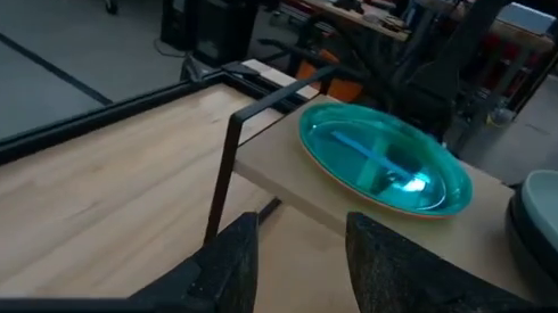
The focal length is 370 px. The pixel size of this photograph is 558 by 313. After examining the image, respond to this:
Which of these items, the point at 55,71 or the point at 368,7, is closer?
the point at 55,71

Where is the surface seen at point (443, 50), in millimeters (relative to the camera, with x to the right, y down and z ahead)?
(266, -171, 603)

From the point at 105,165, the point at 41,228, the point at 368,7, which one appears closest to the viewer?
the point at 41,228

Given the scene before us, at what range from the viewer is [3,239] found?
1.081 ft

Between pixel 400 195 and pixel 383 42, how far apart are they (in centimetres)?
277.6

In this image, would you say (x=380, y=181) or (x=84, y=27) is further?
(x=84, y=27)

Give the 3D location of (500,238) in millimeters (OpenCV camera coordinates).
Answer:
(182, 67, 300)

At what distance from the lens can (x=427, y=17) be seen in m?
2.51

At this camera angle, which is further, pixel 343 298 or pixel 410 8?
pixel 410 8

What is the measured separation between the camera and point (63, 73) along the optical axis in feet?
7.58

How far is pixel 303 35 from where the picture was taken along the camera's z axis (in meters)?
3.06

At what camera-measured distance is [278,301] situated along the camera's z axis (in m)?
0.36

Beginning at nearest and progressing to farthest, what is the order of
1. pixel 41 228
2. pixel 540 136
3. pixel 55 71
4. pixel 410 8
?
pixel 41 228, pixel 55 71, pixel 410 8, pixel 540 136

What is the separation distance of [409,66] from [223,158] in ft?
8.63

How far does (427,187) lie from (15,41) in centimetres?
296.2

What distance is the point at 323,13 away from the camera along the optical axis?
2826mm

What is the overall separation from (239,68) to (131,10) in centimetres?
333.6

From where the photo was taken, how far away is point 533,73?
316.1 centimetres

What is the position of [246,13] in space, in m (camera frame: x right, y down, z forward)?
(-0.273, -1.197, 3.112)

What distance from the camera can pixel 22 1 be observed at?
298.9 cm

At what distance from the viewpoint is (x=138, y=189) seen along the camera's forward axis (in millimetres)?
434

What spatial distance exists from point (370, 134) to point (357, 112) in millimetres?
29

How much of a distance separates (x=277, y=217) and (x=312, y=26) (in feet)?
9.45
